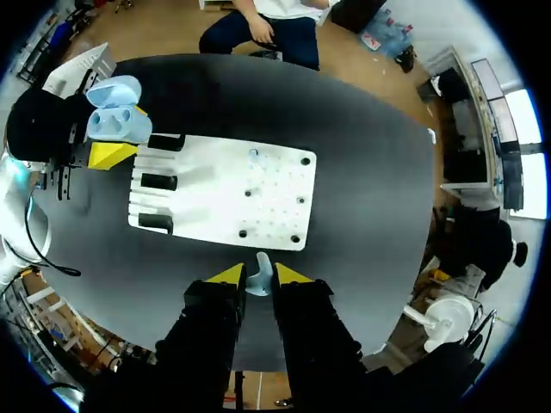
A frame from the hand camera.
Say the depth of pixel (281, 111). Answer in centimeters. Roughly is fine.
28 cm.
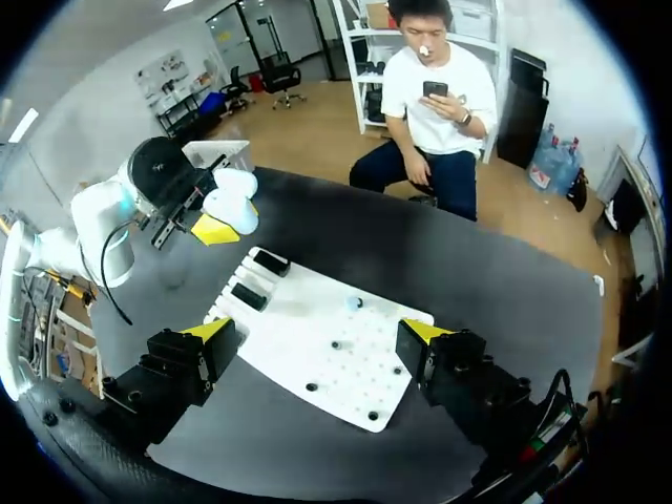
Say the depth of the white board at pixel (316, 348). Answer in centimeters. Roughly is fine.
25 cm.
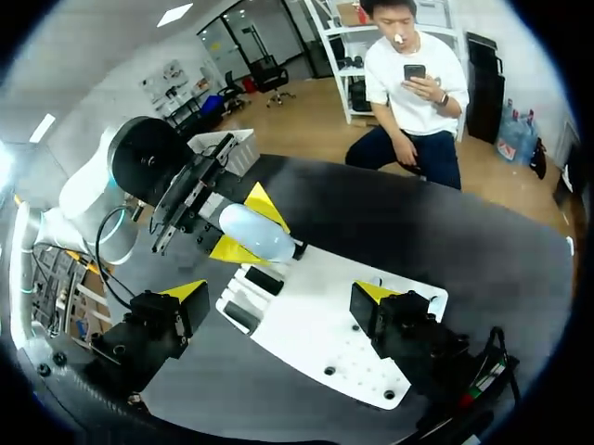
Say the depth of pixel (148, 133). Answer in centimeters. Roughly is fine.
12 cm.
